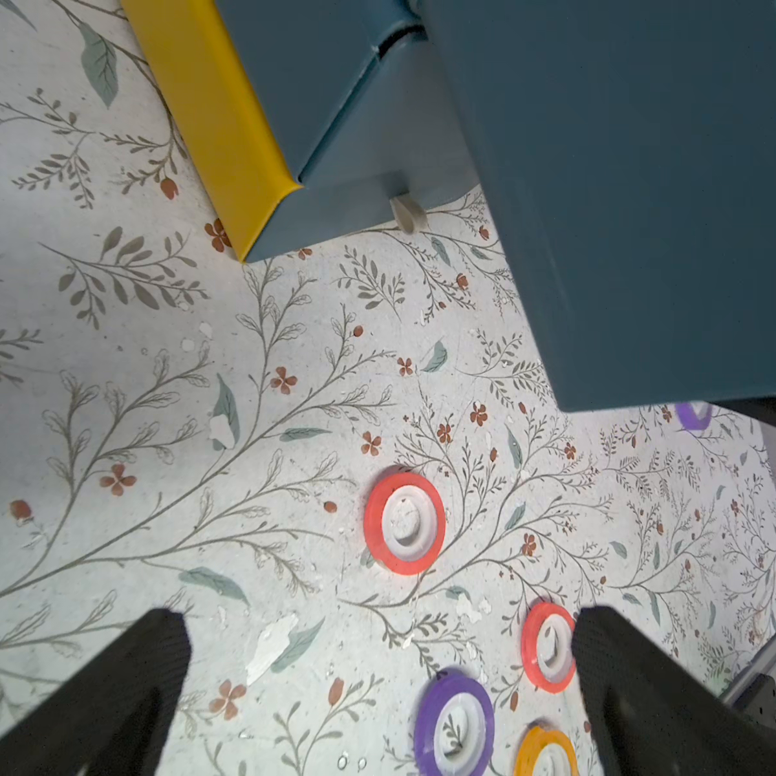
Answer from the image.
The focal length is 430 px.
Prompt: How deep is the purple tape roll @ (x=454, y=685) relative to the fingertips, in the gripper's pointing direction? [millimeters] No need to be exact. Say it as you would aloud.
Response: Ninety millimetres

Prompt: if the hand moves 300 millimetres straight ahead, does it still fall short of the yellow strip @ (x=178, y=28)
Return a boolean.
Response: False

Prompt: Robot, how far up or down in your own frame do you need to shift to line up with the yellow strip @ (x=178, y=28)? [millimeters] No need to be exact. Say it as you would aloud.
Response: One hundred thirty-one millimetres up

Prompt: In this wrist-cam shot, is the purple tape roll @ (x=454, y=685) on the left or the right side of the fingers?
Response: Right

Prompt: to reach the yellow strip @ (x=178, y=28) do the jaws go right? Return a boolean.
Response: False

